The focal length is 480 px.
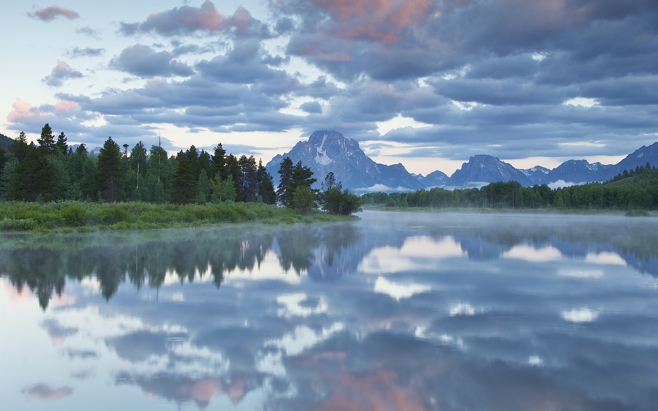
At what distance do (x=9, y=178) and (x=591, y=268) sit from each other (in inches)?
2528

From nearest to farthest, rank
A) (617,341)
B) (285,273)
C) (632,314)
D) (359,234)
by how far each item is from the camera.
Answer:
(617,341), (632,314), (285,273), (359,234)

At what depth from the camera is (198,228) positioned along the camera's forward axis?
1770 inches

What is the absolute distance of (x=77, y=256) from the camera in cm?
2317

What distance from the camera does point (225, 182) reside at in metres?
74.9

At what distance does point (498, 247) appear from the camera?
31.9 m

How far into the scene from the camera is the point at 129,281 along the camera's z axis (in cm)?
1700

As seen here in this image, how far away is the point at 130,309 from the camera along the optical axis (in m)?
12.9

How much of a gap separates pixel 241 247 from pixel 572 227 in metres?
47.5

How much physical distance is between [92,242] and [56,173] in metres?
39.0

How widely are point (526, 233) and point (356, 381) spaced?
140 ft

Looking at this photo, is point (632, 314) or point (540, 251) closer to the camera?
point (632, 314)

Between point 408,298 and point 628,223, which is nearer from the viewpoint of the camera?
point 408,298

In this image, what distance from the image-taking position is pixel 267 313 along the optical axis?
12.7 m

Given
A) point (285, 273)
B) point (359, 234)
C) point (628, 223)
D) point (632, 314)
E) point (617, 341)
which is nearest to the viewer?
point (617, 341)

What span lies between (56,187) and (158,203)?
42.4 feet

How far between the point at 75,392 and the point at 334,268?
14552mm

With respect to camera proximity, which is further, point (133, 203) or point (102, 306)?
point (133, 203)

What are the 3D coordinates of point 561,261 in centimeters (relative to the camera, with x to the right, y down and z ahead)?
(1191, 287, 2447)

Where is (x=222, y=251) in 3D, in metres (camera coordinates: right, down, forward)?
(-5.96, 2.60, 26.77)

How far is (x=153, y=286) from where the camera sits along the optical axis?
16344 millimetres

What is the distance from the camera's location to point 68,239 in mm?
31438

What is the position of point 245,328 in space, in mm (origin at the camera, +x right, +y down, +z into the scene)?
(-1951, 2866, 11109)
